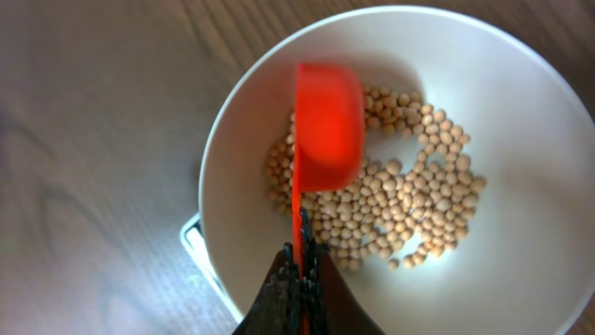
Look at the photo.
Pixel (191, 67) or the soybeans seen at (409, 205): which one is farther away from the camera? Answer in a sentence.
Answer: Between pixel (191, 67) and the soybeans seen at (409, 205), the object deeper in the scene is pixel (191, 67).
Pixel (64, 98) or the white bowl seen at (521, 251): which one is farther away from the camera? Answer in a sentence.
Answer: Between pixel (64, 98) and the white bowl seen at (521, 251), the object deeper in the scene is pixel (64, 98).
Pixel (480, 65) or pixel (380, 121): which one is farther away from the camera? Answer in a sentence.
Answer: Between pixel (480, 65) and pixel (380, 121), the object deeper in the scene is pixel (380, 121).
